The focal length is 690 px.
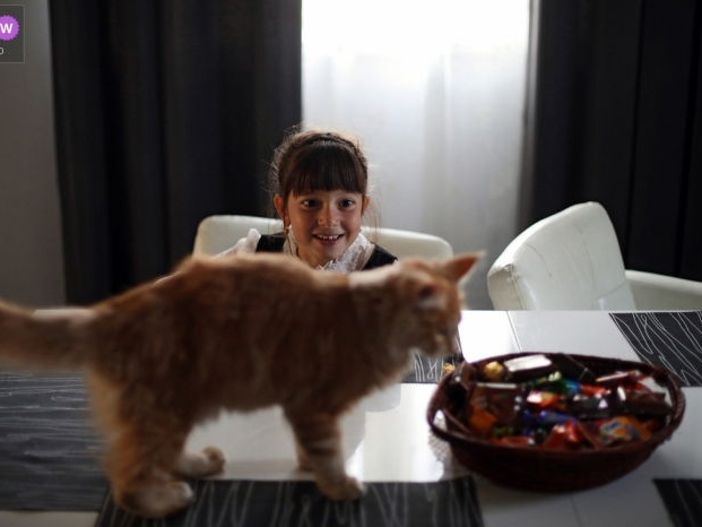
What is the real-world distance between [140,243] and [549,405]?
1.63 meters

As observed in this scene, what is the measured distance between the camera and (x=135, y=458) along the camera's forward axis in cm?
68

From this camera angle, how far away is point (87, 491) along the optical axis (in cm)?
80

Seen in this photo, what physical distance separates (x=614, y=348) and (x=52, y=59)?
175 cm

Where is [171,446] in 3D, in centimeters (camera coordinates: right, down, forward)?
(-18, 18, 69)

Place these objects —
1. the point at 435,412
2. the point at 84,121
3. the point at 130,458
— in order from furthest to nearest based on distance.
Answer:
the point at 84,121
the point at 435,412
the point at 130,458

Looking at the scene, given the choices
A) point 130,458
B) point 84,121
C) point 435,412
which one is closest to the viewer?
point 130,458

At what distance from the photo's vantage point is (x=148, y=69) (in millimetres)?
2062

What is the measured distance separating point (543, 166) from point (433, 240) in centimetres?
61

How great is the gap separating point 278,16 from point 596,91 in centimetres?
100

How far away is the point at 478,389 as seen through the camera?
83cm

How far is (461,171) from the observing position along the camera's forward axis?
2.34 metres

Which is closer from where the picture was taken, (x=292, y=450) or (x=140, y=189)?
(x=292, y=450)

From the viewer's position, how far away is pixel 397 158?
233 cm

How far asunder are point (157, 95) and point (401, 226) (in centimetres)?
91

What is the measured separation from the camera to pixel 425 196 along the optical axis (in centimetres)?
237

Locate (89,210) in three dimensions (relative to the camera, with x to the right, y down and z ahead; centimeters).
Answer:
(-81, -16, 211)

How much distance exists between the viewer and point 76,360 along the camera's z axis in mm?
662

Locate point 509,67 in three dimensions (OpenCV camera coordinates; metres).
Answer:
(0.52, -0.64, 2.24)

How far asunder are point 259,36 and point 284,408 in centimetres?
161

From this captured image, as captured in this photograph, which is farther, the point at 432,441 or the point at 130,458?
the point at 432,441

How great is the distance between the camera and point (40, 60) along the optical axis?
2.19 meters

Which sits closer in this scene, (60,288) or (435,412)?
(435,412)
